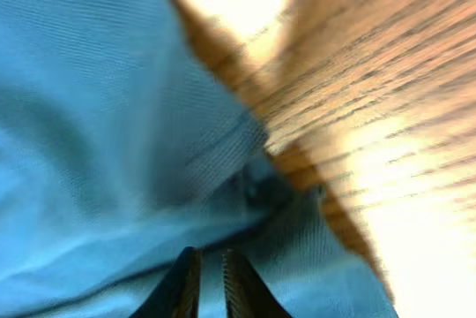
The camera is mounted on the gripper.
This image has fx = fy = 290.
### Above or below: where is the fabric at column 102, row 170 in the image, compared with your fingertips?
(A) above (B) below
A

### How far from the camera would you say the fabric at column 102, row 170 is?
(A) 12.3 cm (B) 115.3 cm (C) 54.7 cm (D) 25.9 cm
A

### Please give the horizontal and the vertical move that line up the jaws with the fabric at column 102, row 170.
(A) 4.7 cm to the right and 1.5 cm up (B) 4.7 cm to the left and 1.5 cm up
B

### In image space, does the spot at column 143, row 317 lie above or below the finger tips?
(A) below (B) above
A

